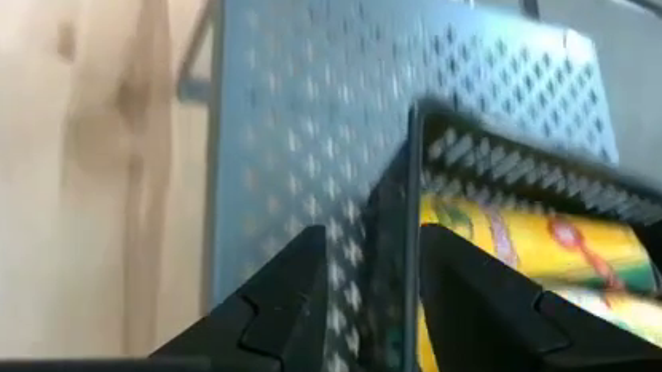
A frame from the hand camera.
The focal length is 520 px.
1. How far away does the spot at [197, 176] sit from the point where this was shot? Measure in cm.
31.6 cm
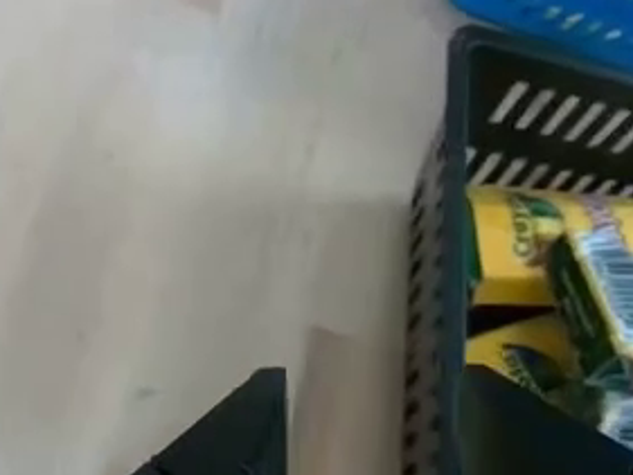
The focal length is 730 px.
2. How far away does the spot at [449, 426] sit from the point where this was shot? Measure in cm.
12.9 cm
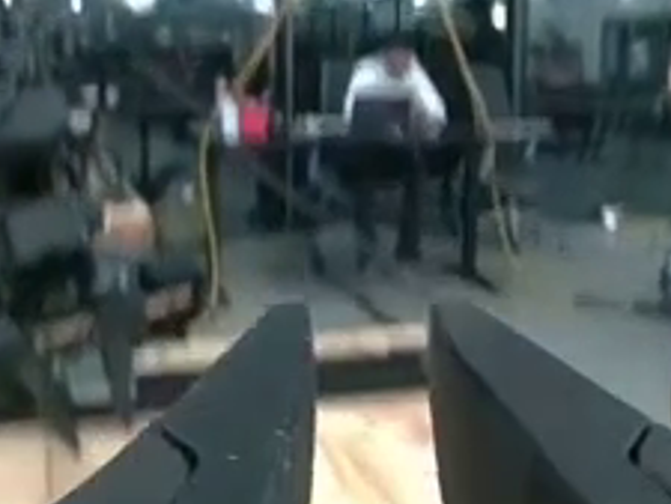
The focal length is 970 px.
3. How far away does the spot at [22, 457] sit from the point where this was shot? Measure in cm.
69.1 cm
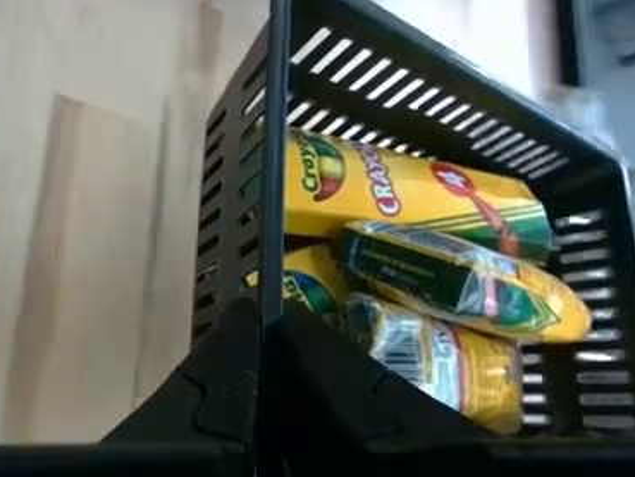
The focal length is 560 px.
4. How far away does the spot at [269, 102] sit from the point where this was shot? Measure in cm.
11.3 cm
